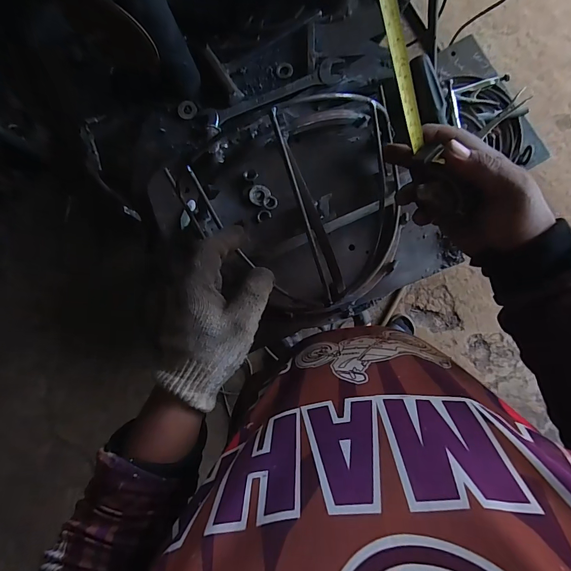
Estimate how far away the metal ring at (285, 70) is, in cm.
50.7
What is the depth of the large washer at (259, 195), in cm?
46.4
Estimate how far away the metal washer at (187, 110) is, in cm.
51.1
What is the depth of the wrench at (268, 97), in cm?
49.2
